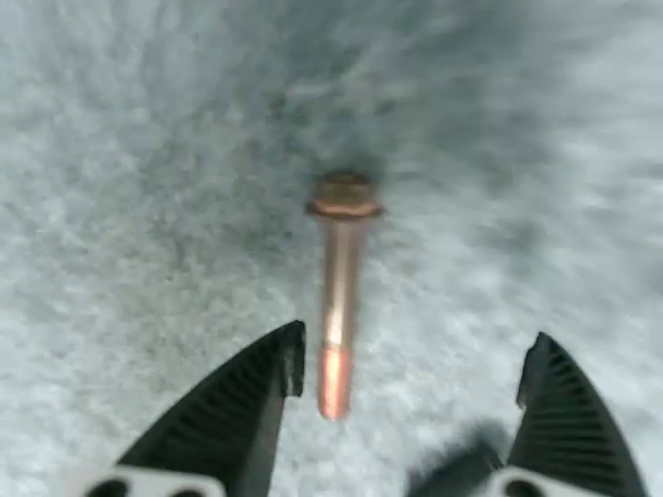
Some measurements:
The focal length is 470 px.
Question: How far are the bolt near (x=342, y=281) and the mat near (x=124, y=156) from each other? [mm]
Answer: 63

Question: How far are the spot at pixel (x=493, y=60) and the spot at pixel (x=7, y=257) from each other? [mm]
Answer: 136

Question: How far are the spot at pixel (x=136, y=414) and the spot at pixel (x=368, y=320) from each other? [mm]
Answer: 79

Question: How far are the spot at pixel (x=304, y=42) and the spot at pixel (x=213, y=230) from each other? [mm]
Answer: 52

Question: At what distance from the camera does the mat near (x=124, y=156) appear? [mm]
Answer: 117

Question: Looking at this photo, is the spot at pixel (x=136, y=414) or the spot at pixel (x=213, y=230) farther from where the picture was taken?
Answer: spot at pixel (x=136, y=414)

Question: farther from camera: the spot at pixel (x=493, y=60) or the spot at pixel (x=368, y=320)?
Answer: spot at pixel (x=368, y=320)

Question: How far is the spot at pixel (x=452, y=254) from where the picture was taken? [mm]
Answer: 129

